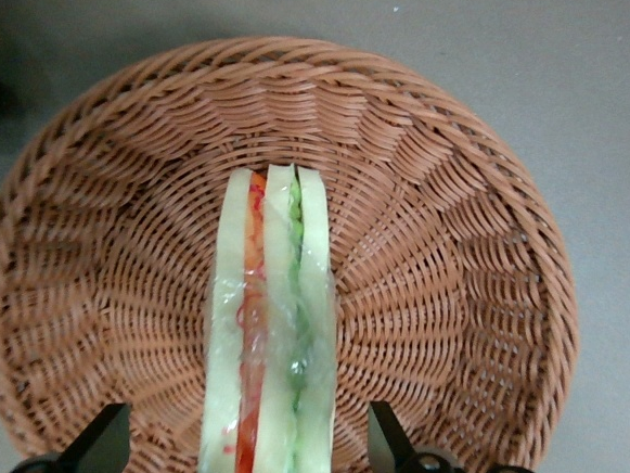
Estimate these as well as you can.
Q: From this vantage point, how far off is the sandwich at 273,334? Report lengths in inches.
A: The sandwich at 273,334 sits about 6.8 in away.
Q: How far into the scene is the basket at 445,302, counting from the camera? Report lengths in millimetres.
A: About 236 mm from the camera.
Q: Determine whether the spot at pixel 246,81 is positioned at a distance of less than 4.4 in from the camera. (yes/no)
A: No.
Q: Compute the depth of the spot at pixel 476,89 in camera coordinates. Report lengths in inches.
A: Around 8.8 in.
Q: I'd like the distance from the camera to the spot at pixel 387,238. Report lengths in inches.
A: It's about 8.9 in away.
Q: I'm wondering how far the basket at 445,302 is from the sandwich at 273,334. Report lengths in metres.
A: Looks like 0.110 m.
